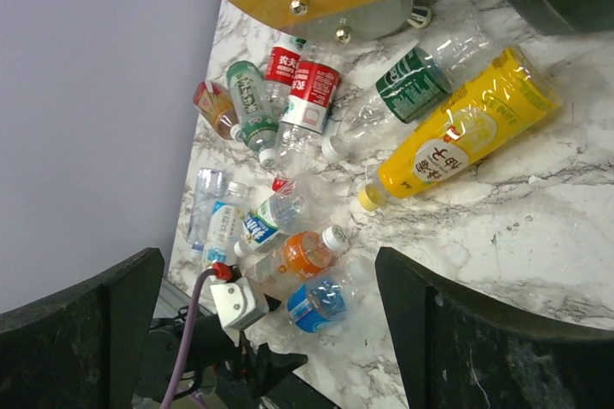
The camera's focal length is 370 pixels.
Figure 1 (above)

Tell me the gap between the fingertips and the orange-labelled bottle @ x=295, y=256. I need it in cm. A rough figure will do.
around 33 centimetres
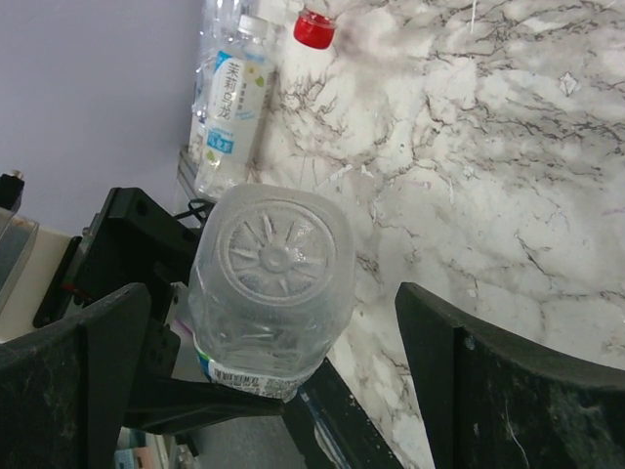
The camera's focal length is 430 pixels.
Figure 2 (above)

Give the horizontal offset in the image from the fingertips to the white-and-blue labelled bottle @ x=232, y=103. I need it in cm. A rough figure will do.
5 centimetres left
